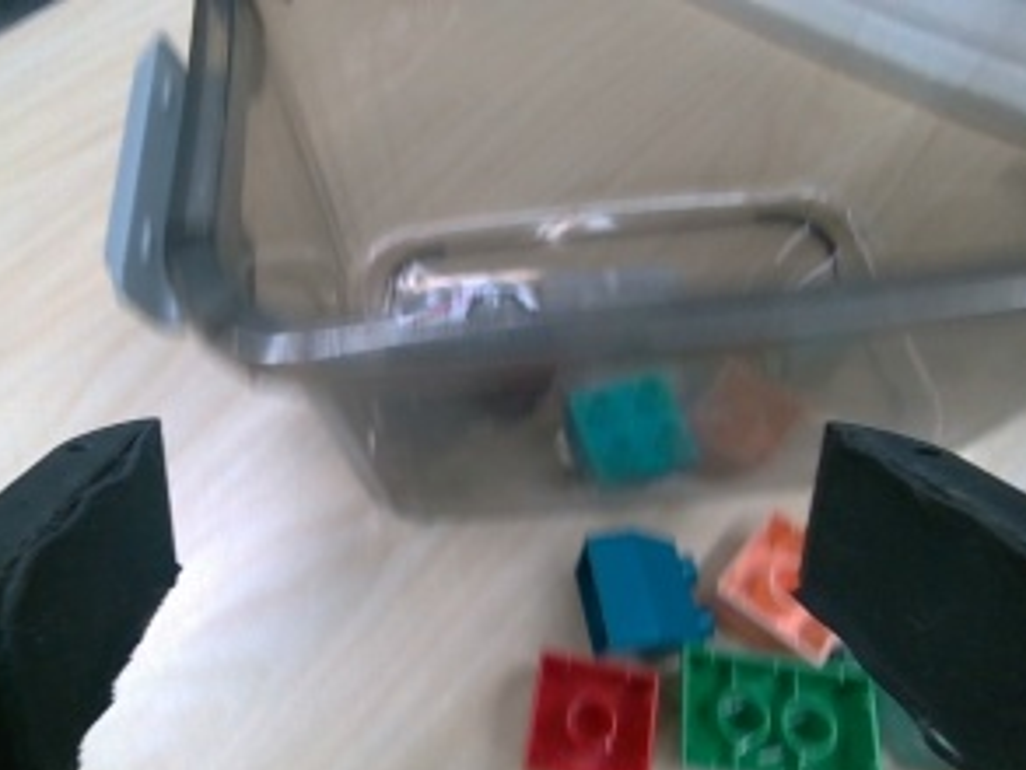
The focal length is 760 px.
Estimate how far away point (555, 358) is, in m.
0.13
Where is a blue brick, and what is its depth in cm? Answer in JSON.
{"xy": [639, 589], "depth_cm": 20.6}
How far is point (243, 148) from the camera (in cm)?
18.0
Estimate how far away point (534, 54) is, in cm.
34.4
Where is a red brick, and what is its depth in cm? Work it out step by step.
Position in the image: (590, 719)
Endpoints: (534, 716), (655, 733)
Size in pixels = √((655 - 534)² + (733 - 716)²) = 122 px
True size ≈ 3.1 cm
Distance = focal length × true size / size in pixels = 760 × 3.1 / 122 = 19.3 cm
